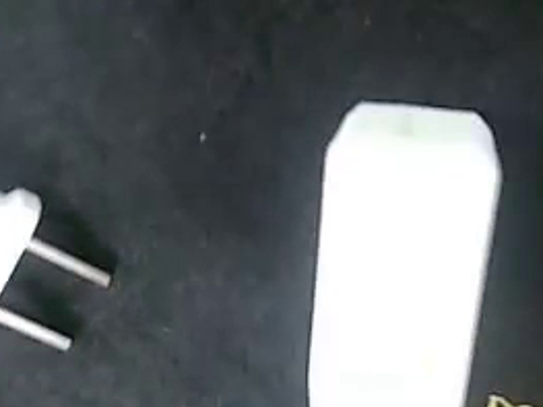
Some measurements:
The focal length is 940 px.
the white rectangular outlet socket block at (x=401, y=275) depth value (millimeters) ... 124
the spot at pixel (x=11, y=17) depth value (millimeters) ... 146
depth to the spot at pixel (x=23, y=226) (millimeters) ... 136
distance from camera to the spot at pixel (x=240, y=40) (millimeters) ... 146
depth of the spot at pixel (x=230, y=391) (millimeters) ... 155
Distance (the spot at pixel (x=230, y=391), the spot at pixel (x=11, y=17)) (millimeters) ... 68
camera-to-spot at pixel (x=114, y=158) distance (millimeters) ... 149
